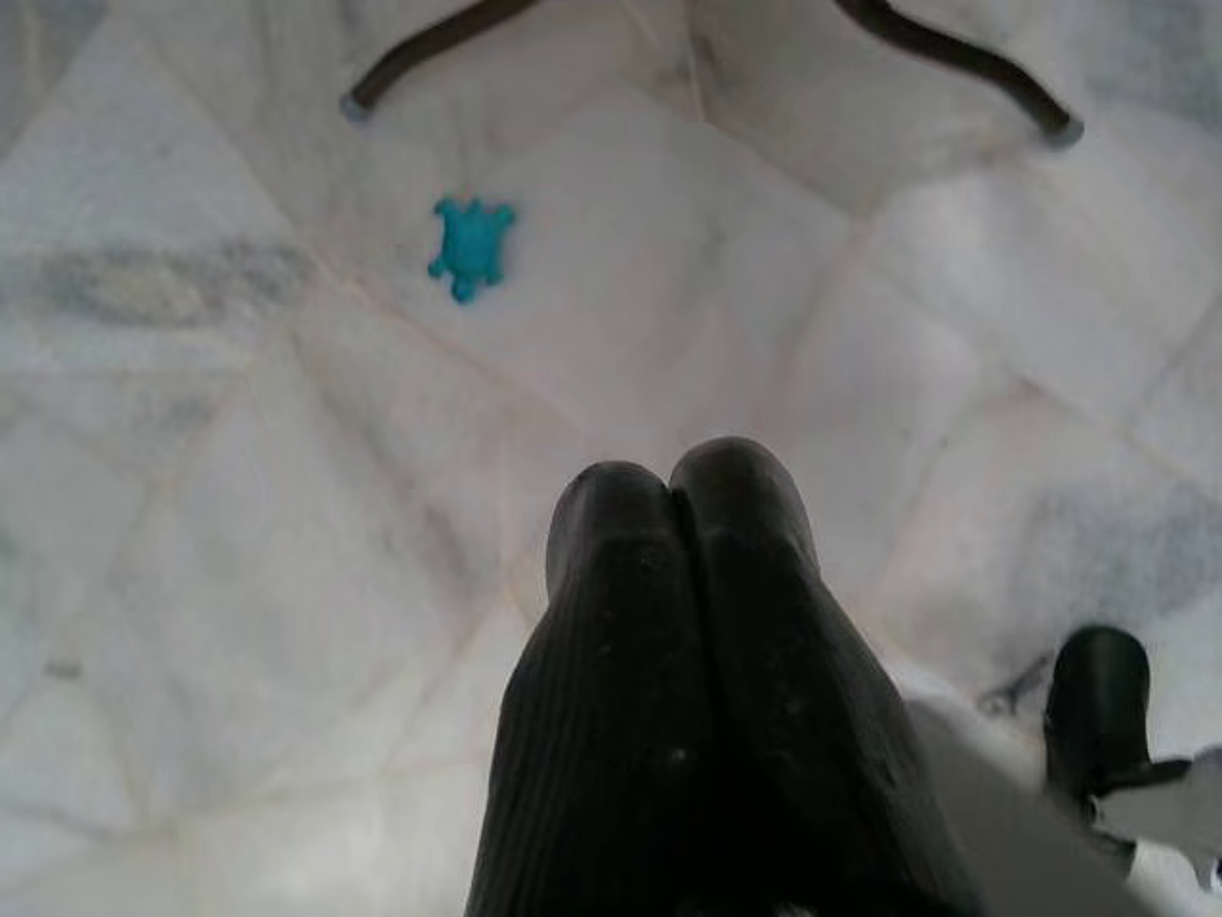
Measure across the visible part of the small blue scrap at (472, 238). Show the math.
Physical size ~ 9.1 cm
Edge pixels: (466, 301), (476, 199)
Size in the image = sqrt((476 - 466)**2 + (301 - 199)**2) = 102 px
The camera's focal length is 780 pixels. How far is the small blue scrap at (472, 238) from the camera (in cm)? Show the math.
Depth = focal length * physical size / size in the image = 780 * 9.1 / 102 = 69.6 cm
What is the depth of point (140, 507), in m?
0.699
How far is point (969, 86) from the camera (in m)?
0.663
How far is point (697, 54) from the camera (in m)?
0.686
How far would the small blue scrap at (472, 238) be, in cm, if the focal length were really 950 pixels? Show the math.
Depth = focal length * physical size / size in the image = 950 * 9.1 / 102 = 84.8 cm
